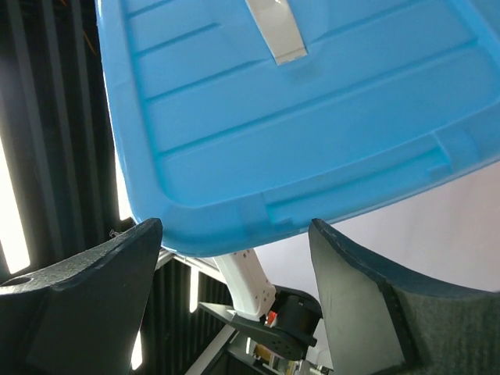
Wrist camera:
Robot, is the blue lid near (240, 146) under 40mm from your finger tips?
No

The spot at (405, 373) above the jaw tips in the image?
No

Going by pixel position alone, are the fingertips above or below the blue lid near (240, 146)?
Below

